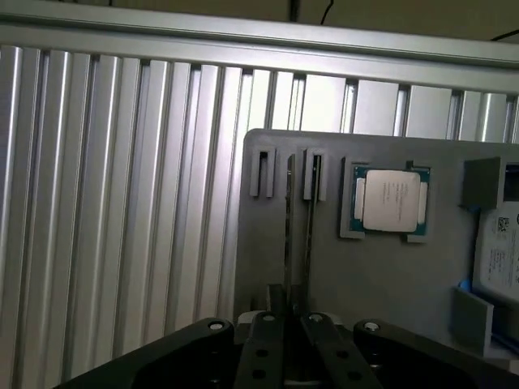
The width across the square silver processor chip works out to 3.8 cm.
